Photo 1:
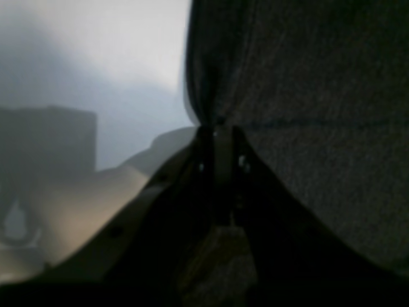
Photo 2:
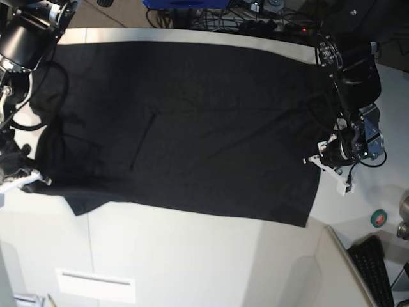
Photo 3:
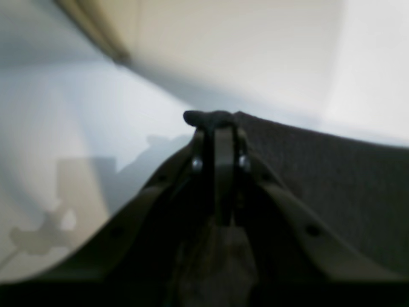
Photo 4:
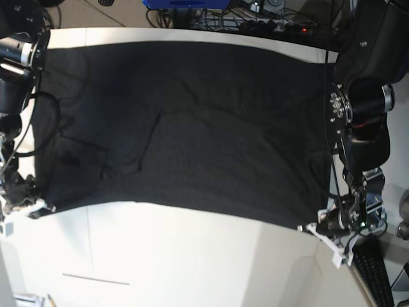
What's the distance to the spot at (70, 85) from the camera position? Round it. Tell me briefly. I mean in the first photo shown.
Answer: Looks like 4in.
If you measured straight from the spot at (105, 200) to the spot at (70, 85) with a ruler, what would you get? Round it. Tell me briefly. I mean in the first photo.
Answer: Looks like 2in.
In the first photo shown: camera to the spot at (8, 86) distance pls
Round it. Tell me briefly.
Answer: 4in or so.
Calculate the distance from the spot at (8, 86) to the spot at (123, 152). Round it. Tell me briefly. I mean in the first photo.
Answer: approx 2in
